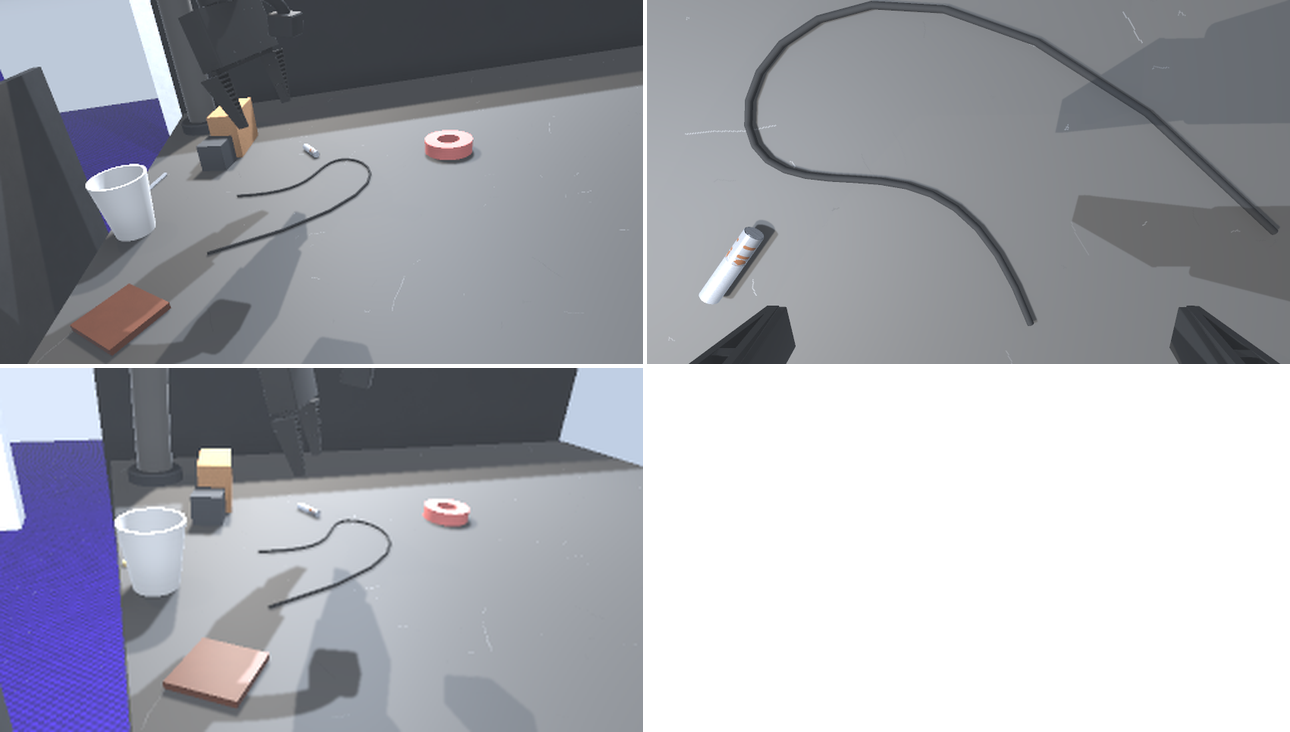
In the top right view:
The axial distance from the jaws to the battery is 9 cm.
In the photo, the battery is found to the left of the gripper.
